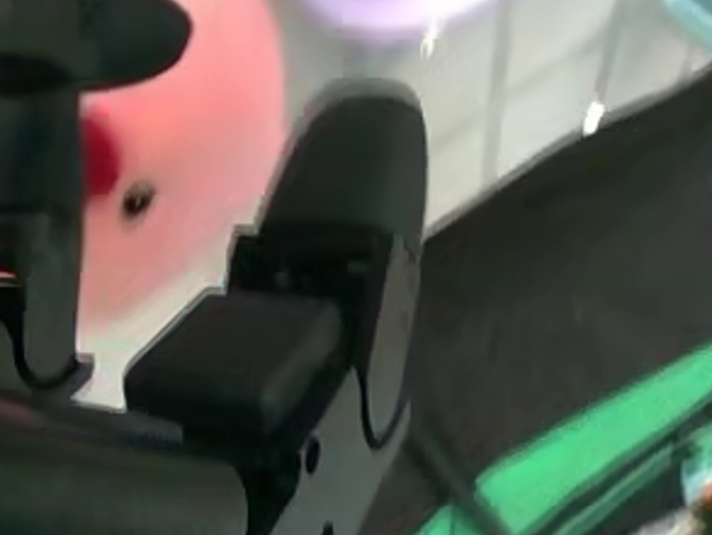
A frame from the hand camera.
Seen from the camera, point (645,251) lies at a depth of 98.5 centimeters.
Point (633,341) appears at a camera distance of 94.5 centimeters.
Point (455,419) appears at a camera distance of 88.1 centimeters.
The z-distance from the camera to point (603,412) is 91.5 centimeters.
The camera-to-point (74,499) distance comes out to 7.1 centimeters.
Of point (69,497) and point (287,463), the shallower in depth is point (69,497).
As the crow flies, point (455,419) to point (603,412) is 14.4 centimeters.
